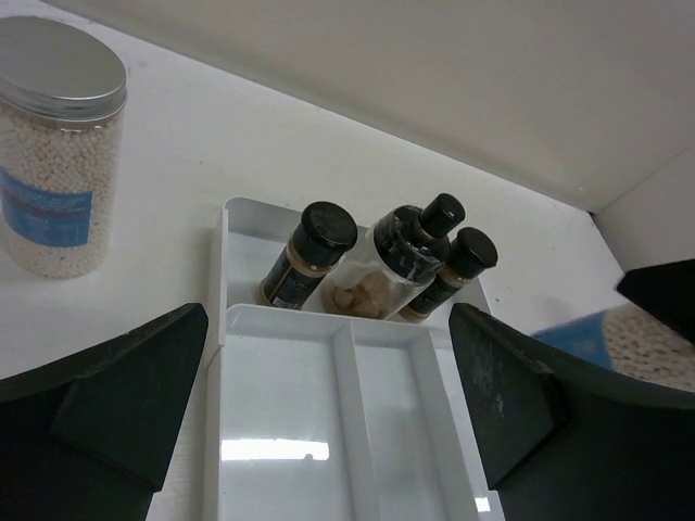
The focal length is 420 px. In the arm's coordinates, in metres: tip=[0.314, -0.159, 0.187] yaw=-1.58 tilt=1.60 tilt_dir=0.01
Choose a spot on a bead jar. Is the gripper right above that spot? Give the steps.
Bead jar: pixel (61, 80)
Going straight down, the gripper lands at: (214, 440)
Offset right in the image ≈ -0.124 m
Offset up in the image ≈ 0.102 m
Image right, in the arm's axes = (cos(yaw), sin(yaw)) = (cos(-1.58), sin(-1.58)) = (-0.009, -1.000)
Image up, in the arm's axes = (-sin(yaw), cos(yaw)) = (1.000, -0.009)
Move = offset right × image right + offset up × image up = -0.124 × (-0.009, -1.000) + 0.102 × (1.000, -0.009) = (0.103, 0.123) m
New position = tip + move = (0.314, -0.159) + (0.103, 0.123) = (0.417, -0.036) m
Length of the move = √(0.103² + 0.123²) = 0.160 m
Lined up (within 0.02 m)? 0.160 ≥ 0.02, so no
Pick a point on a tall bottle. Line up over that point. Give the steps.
Tall bottle: pixel (394, 263)
Going straight down, the gripper lands at: (214, 440)
Offset right in the image ≈ 0.091 m
Offset up in the image ≈ 0.120 m
Image right, in the arm's axes = (cos(yaw), sin(yaw)) = (cos(-1.58), sin(-1.58)) = (-0.009, -1.000)
Image up, in the arm's axes = (-sin(yaw), cos(yaw)) = (1.000, -0.009)
Move = offset right × image right + offset up × image up = 0.091 × (-0.009, -1.000) + 0.120 × (1.000, -0.009) = (0.119, -0.092) m
New position = tip + move = (0.314, -0.159) + (0.119, -0.092) = (0.433, -0.251) m
Length of the move = √(0.119² + (-0.092)²) = 0.150 m
Lined up before the move (within 0.02 m)? 0.150 ≥ 0.02, so no
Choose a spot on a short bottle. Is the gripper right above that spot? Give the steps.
Short bottle: pixel (474, 252)
Going straight down, the gripper lands at: (214, 440)
Offset right in the image ≈ 0.160 m
Offset up in the image ≈ 0.148 m
Image right, in the arm's axes = (cos(yaw), sin(yaw)) = (cos(-1.58), sin(-1.58)) = (-0.009, -1.000)
Image up, in the arm's axes = (-sin(yaw), cos(yaw)) = (1.000, -0.009)
Move = offset right × image right + offset up × image up = 0.160 × (-0.009, -1.000) + 0.148 × (1.000, -0.009) = (0.147, -0.161) m
New position = tip + move = (0.314, -0.159) + (0.147, -0.161) = (0.461, -0.320) m
Length of the move = √(0.147² + (-0.161)²) = 0.218 m
Lined up (within 0.02 m)? 0.218 ≥ 0.02, so no
